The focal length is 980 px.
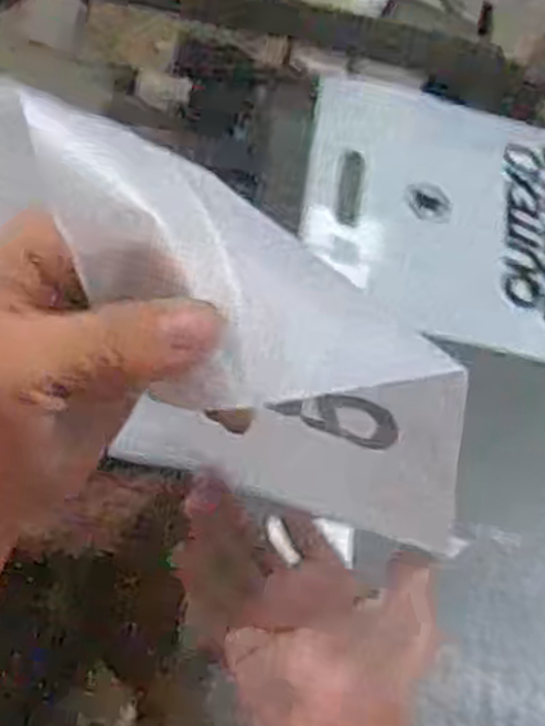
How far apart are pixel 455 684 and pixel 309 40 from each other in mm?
571

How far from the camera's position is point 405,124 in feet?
2.804

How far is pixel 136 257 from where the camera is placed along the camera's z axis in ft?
0.860

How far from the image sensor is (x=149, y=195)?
266 mm

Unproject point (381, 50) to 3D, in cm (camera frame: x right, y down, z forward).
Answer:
(9.8, -29.1, 93.4)

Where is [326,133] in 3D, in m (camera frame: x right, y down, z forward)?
(0.044, -0.196, 0.847)

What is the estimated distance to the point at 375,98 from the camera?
2.835 feet

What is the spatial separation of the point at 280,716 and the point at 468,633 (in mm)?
216

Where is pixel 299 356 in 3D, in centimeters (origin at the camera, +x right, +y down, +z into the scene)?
(0.7, -0.2, 29.5)

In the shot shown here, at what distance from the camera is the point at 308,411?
423 millimetres

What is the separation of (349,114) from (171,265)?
0.627m

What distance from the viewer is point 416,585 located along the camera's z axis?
0.521m

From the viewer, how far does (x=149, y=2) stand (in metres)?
0.913

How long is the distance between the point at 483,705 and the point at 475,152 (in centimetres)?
45.5

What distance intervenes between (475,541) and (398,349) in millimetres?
388

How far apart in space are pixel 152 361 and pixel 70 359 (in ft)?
0.072

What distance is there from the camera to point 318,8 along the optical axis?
883mm

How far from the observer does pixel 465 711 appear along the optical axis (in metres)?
0.645
